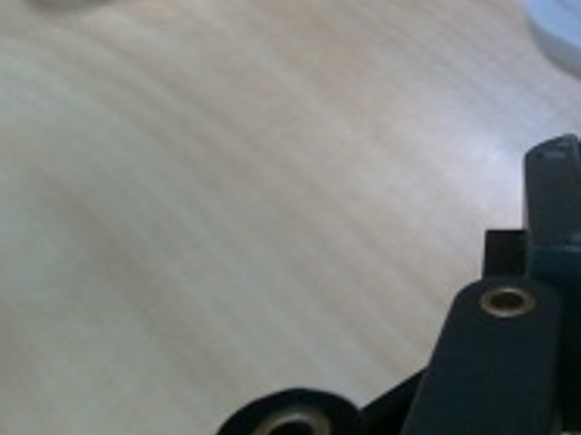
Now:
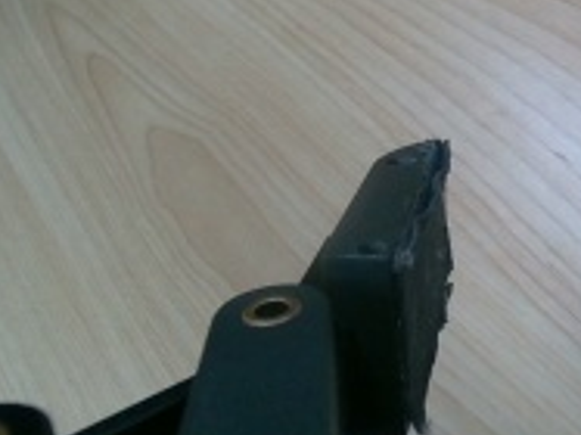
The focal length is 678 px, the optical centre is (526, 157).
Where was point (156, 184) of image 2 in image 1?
out of view
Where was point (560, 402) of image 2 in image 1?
out of view
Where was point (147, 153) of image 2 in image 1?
out of view
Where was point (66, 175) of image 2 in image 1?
out of view
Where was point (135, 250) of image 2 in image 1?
out of view
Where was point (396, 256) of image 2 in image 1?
on the gripper
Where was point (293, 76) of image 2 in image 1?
out of view
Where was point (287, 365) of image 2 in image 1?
on the gripper
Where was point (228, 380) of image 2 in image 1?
on the gripper
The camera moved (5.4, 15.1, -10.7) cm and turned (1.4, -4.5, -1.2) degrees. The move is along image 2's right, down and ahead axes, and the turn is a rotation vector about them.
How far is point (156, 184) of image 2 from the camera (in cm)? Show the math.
Same point in image 1: out of view, so can't triangulate
Estimated depth ≈ 22.7 cm
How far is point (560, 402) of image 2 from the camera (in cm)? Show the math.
Same point in image 1: out of view, so can't triangulate
Estimated depth ≈ 15.9 cm
